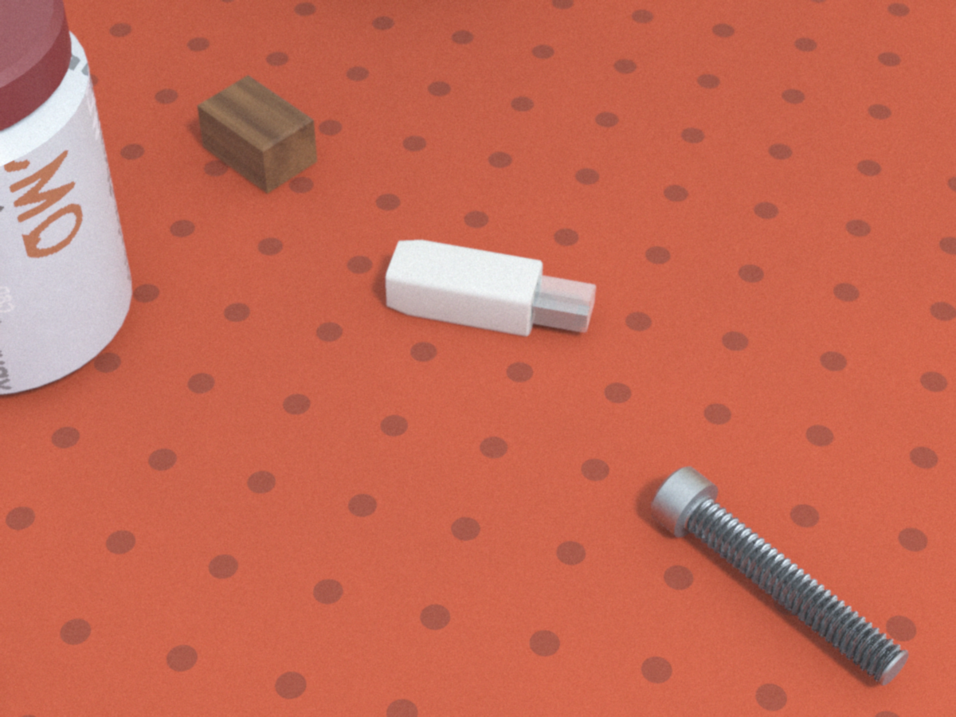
how far away is the bolt near (x=773, y=572) from the camera in this shot
I need it in m.
=> Roughly 0.398 metres.
how far away is the surface at (x=913, y=544) from the camera in this shot
I need it in m.
=> Roughly 0.418 metres.
how far away is the plug near (x=483, y=289) from the camera in this shot
I need it in m.
=> Roughly 0.453 metres.
